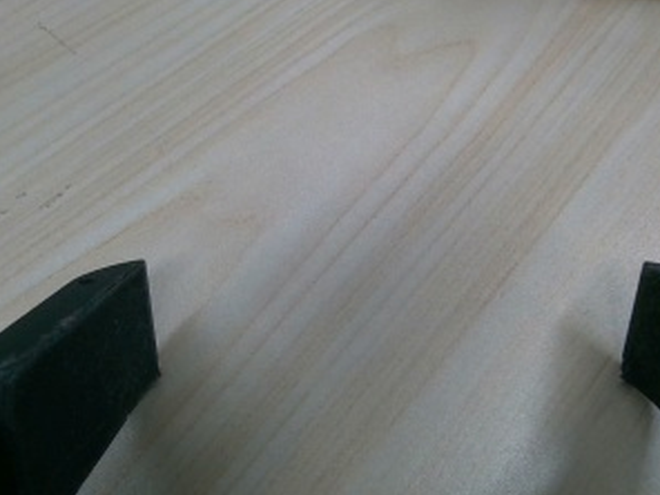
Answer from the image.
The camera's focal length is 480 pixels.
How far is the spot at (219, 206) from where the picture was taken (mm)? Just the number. 113
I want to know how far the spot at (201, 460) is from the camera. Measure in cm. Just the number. 9
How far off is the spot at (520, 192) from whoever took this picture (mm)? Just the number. 113
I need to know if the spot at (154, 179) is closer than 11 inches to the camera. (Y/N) Y
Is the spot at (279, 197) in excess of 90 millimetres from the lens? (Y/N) Y
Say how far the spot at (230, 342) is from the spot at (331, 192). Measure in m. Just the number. 0.04
